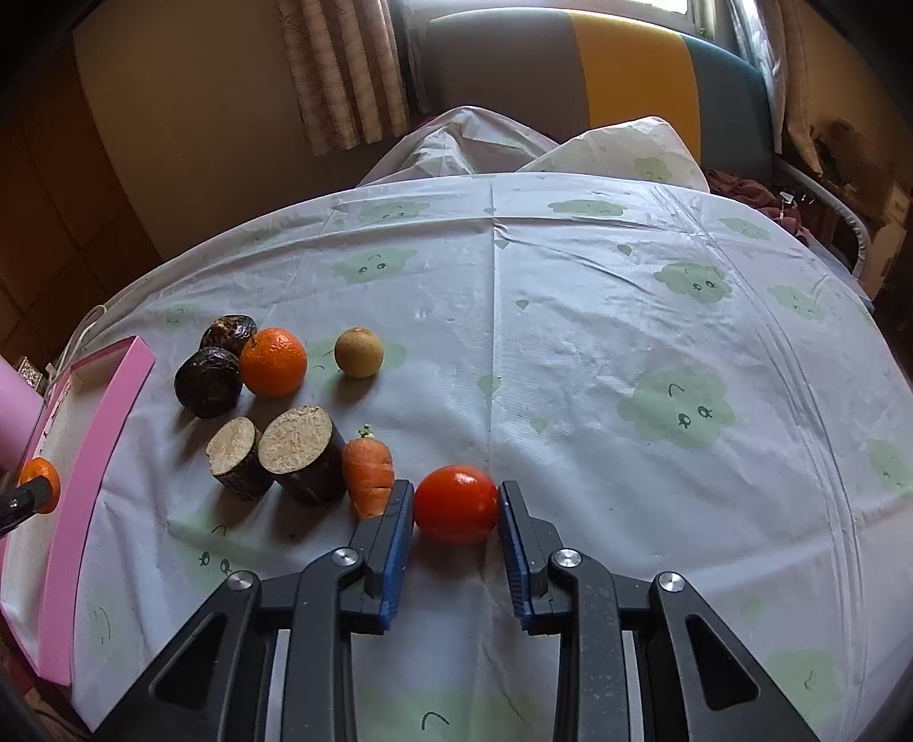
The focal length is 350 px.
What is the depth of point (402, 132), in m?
0.763
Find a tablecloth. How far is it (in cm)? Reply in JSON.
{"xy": [685, 257], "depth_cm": 20.9}
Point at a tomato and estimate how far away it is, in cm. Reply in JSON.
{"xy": [457, 503], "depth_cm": 11.0}
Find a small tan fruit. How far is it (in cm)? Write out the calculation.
Position in the image: (358, 353)
Edges: (359, 327), (359, 379)
Apparent size = 379 - 327 = 52 px
Actual size ~ 2.6 cm
Depth = focal length * actual size / apparent size = 350 * 2.6 / 52 = 17.5 cm
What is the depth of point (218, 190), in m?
0.993
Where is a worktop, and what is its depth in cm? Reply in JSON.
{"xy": [628, 343], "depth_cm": 16.7}
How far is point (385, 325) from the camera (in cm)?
20.2
